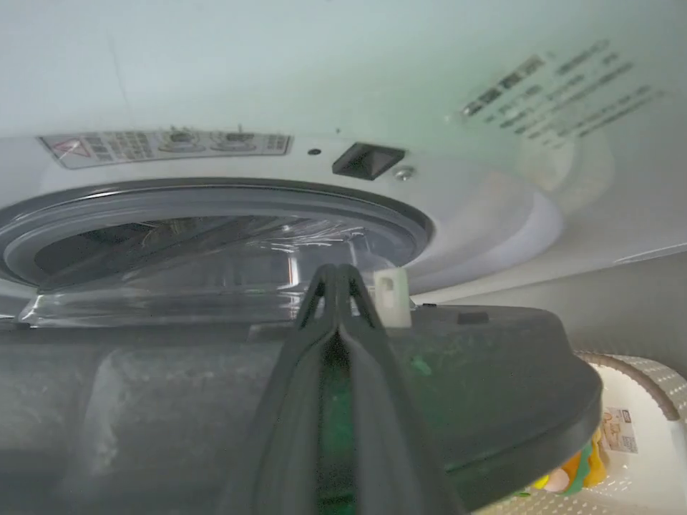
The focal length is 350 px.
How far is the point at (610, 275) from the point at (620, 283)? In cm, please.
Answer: 1.5 cm.
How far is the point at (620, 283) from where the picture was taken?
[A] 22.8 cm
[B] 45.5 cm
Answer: [B] 45.5 cm
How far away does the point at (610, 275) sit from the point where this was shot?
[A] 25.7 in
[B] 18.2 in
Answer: [B] 18.2 in
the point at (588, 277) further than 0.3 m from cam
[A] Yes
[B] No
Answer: [A] Yes
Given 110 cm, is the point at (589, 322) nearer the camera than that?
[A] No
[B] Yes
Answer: [B] Yes
